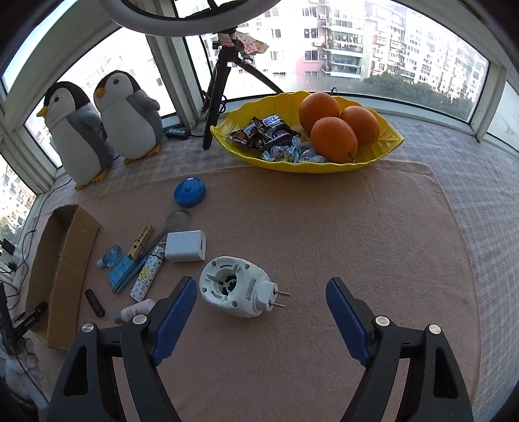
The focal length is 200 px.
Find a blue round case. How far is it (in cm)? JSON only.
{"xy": [189, 191], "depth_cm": 28.0}
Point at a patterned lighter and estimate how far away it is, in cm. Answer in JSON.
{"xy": [147, 274], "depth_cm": 22.6}
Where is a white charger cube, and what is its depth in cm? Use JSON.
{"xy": [185, 245], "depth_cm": 22.6}
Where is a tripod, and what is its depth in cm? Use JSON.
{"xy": [217, 94], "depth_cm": 27.6}
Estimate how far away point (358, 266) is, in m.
0.209
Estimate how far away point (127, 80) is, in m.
0.239
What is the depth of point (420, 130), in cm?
33.2
